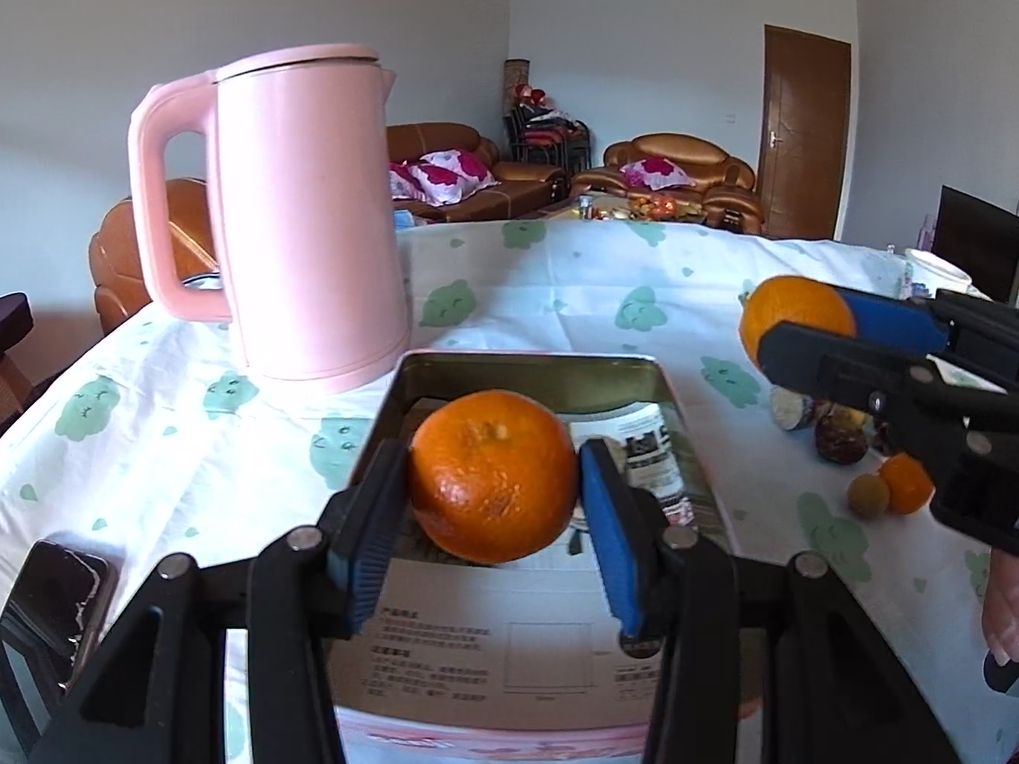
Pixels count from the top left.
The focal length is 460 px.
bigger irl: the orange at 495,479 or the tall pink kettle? The tall pink kettle
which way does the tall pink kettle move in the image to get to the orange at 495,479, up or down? Down
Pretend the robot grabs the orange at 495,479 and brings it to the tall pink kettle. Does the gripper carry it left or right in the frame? Left
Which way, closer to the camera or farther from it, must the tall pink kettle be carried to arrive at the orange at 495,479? Closer
